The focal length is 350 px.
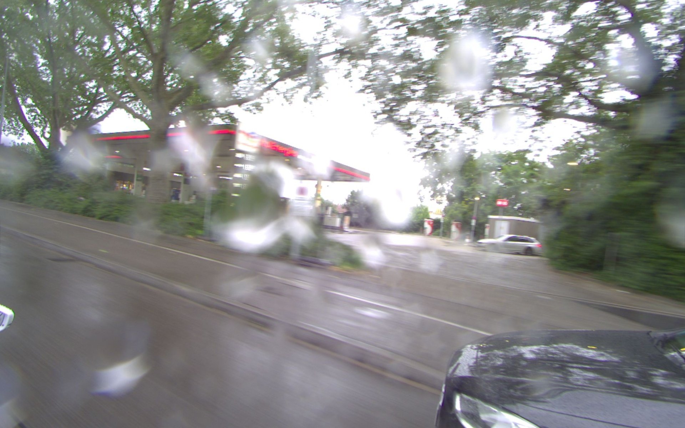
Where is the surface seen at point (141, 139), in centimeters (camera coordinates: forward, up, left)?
(2553, 587, 1467)

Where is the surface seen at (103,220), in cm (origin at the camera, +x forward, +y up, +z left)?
(1563, 14, 1070)

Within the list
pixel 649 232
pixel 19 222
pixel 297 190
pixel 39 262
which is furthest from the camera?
pixel 19 222

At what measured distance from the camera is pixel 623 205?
11723 millimetres

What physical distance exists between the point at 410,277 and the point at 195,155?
25.0 metres

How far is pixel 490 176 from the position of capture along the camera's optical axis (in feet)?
136

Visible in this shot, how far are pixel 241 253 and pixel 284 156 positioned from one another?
14.7 metres

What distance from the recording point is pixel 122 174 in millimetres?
43655

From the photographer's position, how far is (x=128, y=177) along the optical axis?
145 ft

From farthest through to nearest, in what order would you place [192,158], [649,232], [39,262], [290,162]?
1. [192,158]
2. [290,162]
3. [649,232]
4. [39,262]

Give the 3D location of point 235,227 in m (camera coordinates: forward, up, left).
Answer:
(12.85, -0.14, 3.97)

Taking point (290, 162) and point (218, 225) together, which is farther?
point (290, 162)

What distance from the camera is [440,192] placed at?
58.9m

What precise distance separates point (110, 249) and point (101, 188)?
1437 centimetres

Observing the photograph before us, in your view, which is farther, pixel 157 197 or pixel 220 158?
pixel 220 158

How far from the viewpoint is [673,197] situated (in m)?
9.80

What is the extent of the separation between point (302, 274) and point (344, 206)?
39.7m

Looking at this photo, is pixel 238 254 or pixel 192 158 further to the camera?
pixel 192 158

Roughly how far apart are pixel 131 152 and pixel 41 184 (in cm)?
1311

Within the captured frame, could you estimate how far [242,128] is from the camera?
41.8 ft

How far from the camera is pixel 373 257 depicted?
14.8 m

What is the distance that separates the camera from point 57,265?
7.10 metres

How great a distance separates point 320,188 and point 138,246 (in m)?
24.8
